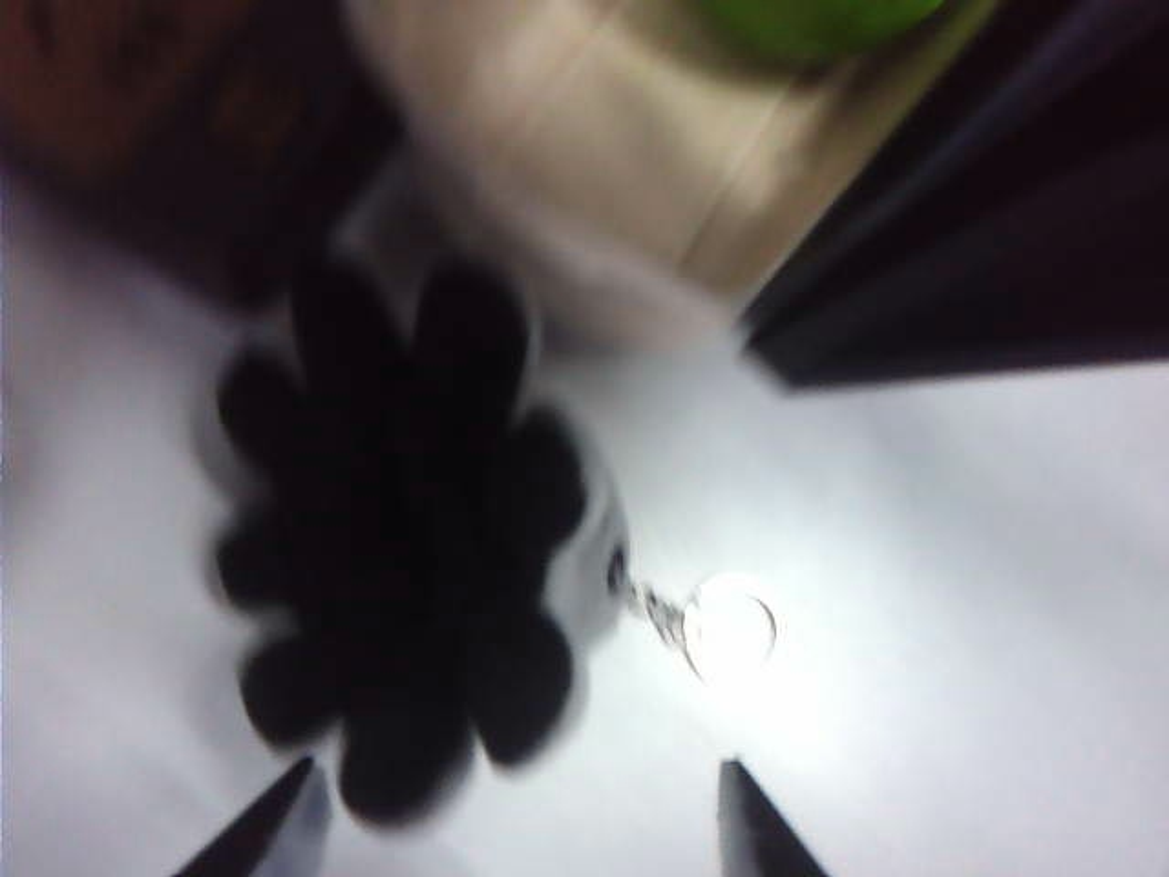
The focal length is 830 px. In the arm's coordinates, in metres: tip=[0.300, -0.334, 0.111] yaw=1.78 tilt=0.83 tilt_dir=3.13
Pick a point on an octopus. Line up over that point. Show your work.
Octopus: at (404, 569)
Spot straight below the gripper: (499, 761)
Offset right in the image ≈ -0.015 m
Offset up in the image ≈ 0.028 m
Image right, in the arm's axes = (cos(yaw), sin(yaw)) = (cos(1.78), sin(1.78)) = (-0.208, 0.978)
Image up, in the arm's axes = (-sin(yaw), cos(yaw)) = (-0.978, -0.208)
Move = offset right × image right + offset up × image up = -0.015 × (-0.208, 0.978) + 0.028 × (-0.978, -0.208) = (-0.024, -0.020) m
New position = tip + move = (0.300, -0.334) + (-0.024, -0.020) = (0.276, -0.354) m
Length of the move = √((-0.024)² + (-0.020)²) = 0.031 m
Already lined up (within 0.02 m)? 0.031 ≥ 0.02, so no
